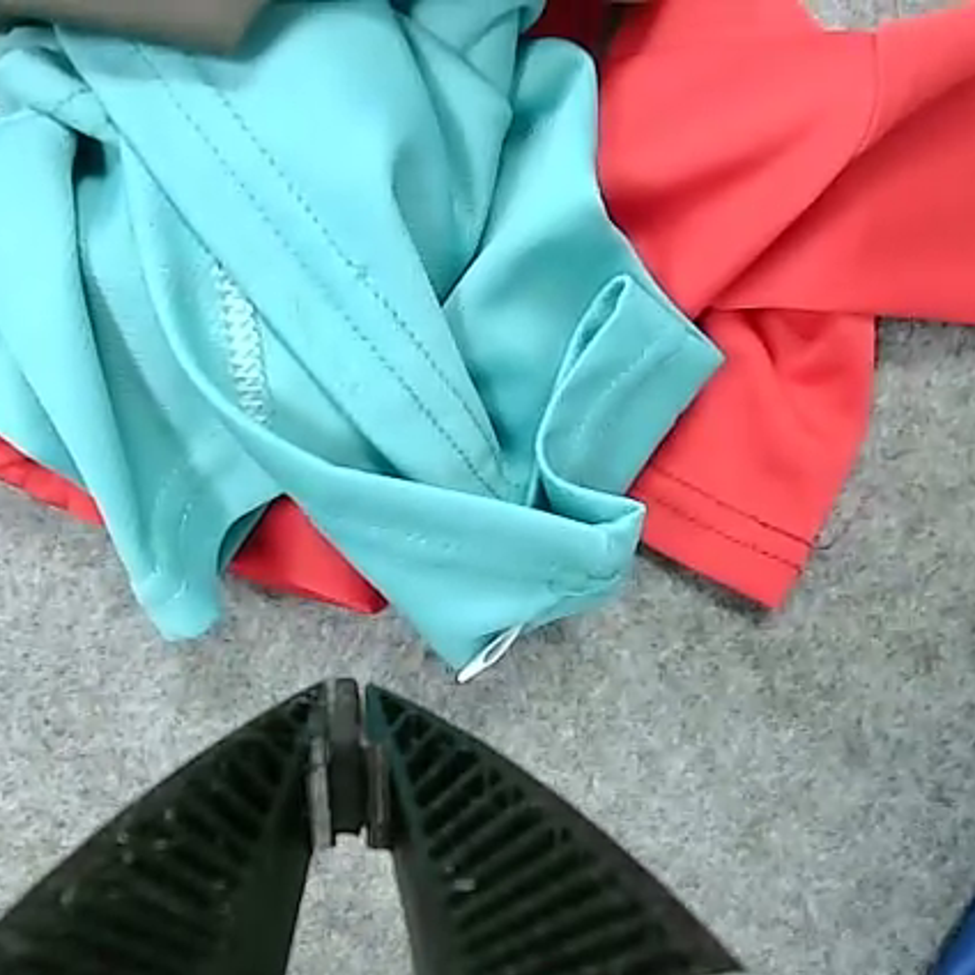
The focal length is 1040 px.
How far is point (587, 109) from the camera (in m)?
0.20
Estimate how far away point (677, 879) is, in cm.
26.0
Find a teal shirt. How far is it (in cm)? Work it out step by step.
Location: (323, 270)
Opposite edges: (200, 56), (464, 662)
Span in the image = √((464 − 200)² + (662 − 56)²) = 661 px
Physical span ≈ 12.2 cm
Distance = focal length × physical span / span in the image = 1040 × 12.2 / 661 = 19.2 cm
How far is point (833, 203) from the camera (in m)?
0.22
